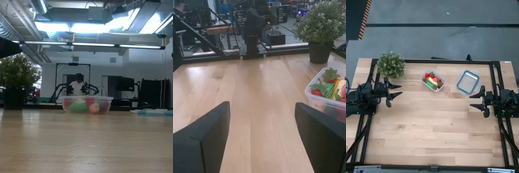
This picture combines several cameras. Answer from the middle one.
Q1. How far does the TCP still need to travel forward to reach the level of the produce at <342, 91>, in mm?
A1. The produce at <342, 91> lies ahead of the gripper tips, along the gripper axis, by 220 millimeters.

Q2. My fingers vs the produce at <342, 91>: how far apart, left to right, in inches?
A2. With respect to the gripper tips, the lateral displacement of the produce at <342, 91> is 7.8 inches right.

